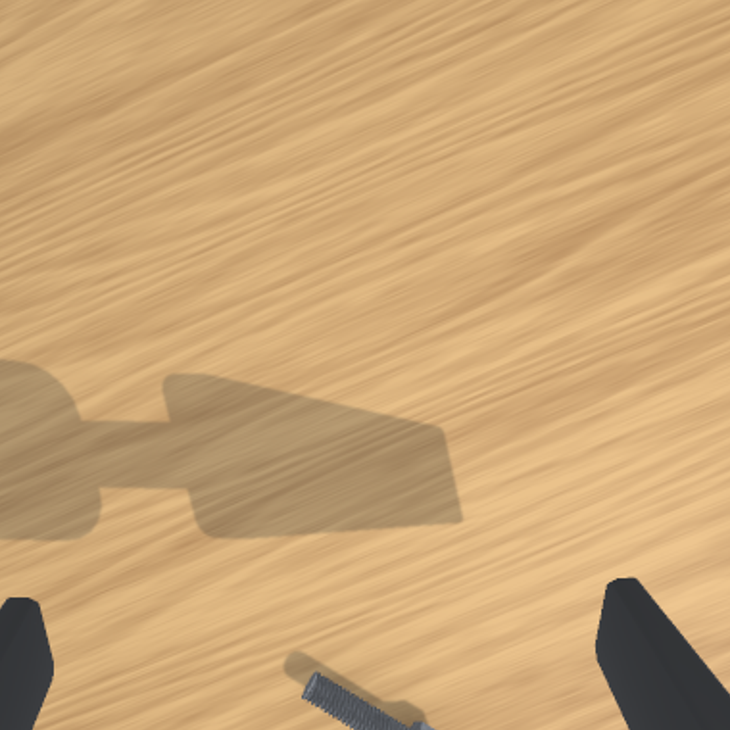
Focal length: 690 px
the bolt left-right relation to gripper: Right
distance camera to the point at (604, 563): 0.136 meters
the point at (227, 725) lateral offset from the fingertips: Left by 0.020 meters
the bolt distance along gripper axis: 0.015 meters
